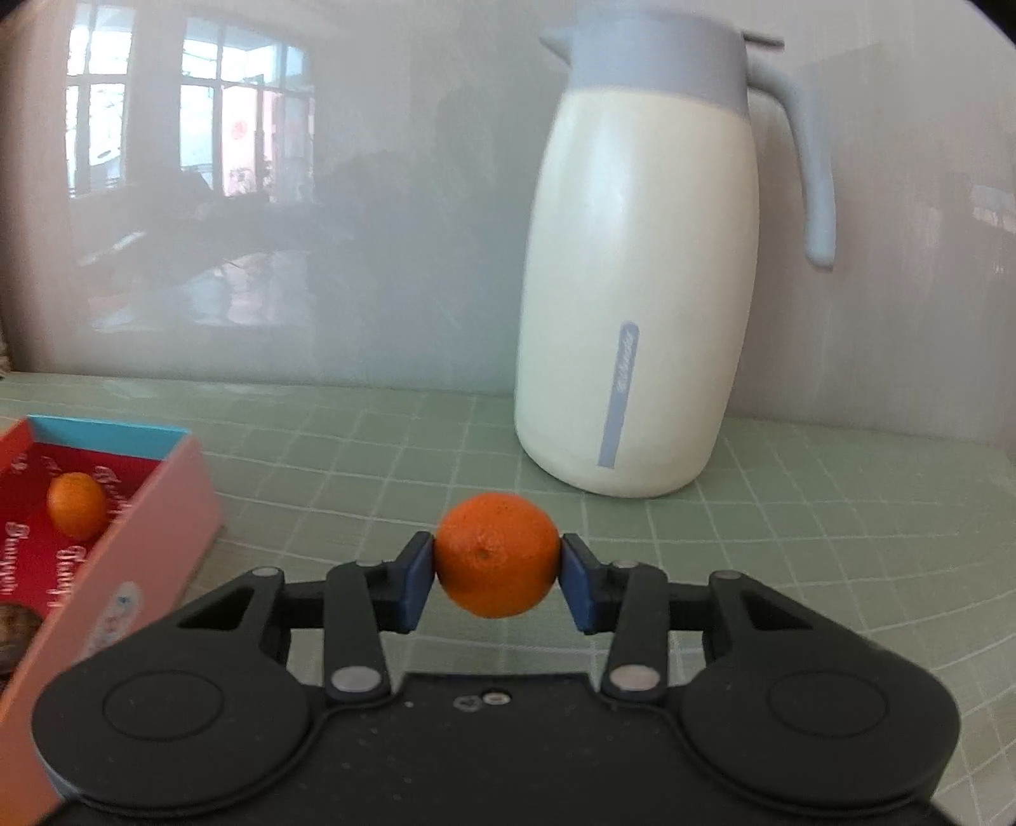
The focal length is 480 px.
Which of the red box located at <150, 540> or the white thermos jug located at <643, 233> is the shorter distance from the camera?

red box

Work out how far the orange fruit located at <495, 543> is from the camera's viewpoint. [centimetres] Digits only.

11.6

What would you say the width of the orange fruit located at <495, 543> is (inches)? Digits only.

1.3

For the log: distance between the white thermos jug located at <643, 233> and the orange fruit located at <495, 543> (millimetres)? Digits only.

152

